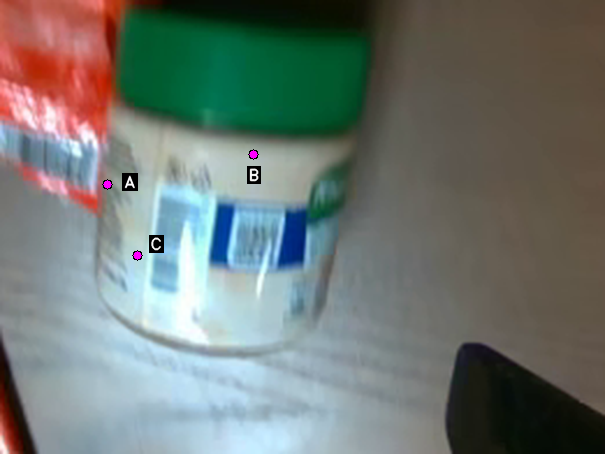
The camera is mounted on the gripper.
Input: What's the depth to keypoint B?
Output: The depth is 0.177 metres.
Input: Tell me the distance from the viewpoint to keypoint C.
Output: Keypoint C sits about 0.185 metres away.
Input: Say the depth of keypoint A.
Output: About 0.192 metres from the camera.
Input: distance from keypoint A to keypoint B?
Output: Best guess: 0.042 metres.
